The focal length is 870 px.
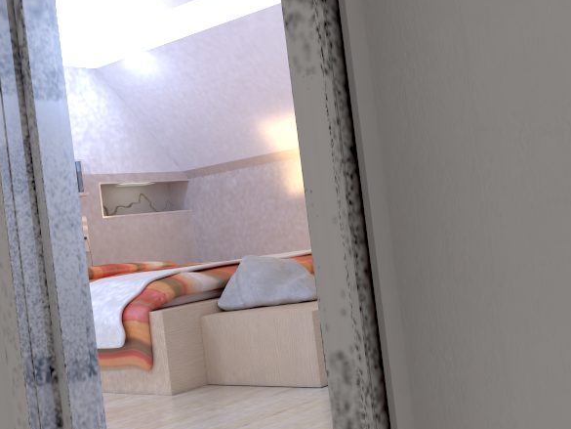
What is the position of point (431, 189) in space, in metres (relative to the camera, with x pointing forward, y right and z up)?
(1.46, 0.25, 0.04)

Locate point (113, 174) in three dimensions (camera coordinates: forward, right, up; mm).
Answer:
(7370, -1458, 339)

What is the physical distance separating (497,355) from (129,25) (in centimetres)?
585

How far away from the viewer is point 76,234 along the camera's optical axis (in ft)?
6.93

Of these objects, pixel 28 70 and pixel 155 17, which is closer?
pixel 28 70

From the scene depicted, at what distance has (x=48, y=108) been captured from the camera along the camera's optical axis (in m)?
2.07

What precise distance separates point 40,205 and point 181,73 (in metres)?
5.03

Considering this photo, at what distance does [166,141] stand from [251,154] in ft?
2.80

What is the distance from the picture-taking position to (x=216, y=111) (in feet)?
23.4

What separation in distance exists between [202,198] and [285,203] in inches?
39.2

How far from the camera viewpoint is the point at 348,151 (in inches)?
59.3

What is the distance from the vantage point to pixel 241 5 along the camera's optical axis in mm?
6149

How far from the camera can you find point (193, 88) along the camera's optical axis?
7.03 metres

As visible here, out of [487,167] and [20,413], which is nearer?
[487,167]

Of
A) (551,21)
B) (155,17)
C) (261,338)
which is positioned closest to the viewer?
(551,21)

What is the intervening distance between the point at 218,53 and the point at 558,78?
548cm

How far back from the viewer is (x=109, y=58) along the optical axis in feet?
23.5

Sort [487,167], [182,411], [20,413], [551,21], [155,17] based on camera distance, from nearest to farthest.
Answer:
[551,21]
[487,167]
[20,413]
[182,411]
[155,17]

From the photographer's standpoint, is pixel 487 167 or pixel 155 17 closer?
pixel 487 167

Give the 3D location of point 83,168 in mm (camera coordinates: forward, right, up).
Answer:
(7140, -1660, 376)

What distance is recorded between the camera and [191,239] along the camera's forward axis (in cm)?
797

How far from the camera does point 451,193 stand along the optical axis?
4.72ft

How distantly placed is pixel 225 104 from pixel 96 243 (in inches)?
61.8
